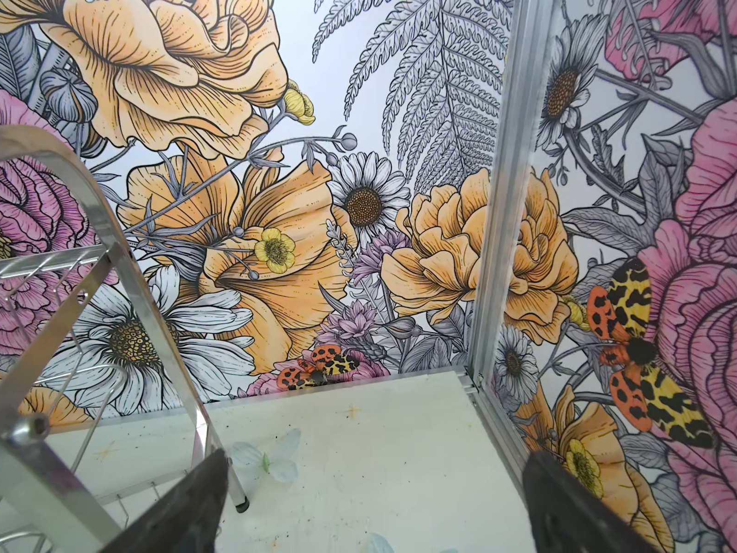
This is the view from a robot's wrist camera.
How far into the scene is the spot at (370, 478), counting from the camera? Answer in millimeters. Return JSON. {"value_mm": 411}
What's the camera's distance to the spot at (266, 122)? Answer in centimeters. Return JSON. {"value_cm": 40.0}
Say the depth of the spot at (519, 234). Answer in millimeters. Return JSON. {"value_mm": 461}
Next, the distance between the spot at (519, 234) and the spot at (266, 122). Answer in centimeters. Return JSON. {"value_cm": 37.8}
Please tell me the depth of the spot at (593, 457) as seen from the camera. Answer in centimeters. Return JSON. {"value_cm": 34.9}
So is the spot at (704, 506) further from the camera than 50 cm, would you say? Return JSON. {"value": false}
